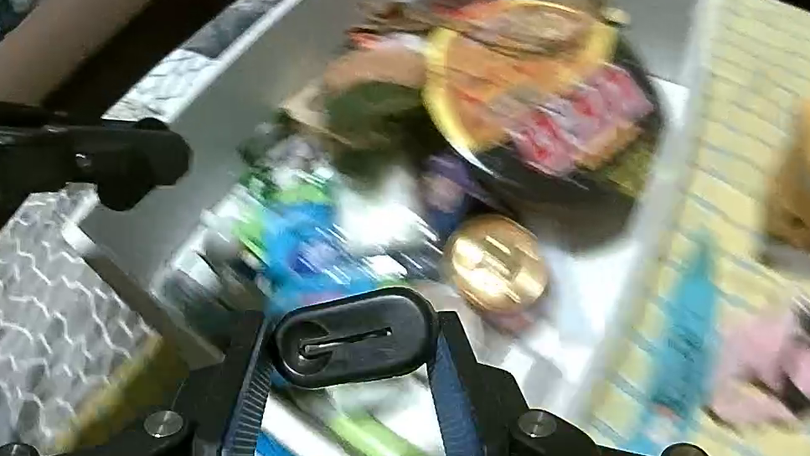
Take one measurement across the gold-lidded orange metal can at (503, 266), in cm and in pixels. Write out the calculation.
Real size ≈ 4.9 cm
Opposite edges: (470, 303), (532, 234)
Size in pixels = √((532 − 470)² + (303 − 234)²) = 93 px
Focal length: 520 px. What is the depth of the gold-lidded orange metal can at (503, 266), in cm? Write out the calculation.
Depth = focal length × real size / size in pixels = 520 × 4.9 / 93 = 27.4 cm
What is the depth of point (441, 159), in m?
0.287
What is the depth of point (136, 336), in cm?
38.1
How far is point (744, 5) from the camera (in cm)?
40.3
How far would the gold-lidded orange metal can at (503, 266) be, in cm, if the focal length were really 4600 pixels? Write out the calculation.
Depth = focal length × real size / size in pixels = 4600 × 4.9 / 93 = 242.4 cm
